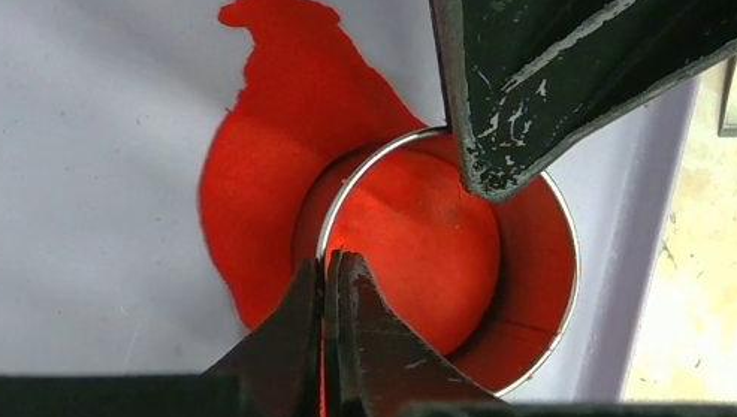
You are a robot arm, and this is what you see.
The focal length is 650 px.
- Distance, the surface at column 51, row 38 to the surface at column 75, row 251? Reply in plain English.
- That's roughly 2.1 inches.
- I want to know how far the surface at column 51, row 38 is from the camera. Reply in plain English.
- Its depth is about 6.1 inches.
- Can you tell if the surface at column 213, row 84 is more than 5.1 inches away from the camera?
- Yes.
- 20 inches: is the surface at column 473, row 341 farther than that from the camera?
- No.
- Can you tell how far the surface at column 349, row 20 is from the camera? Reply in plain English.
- The camera is 7.3 inches from the surface at column 349, row 20.
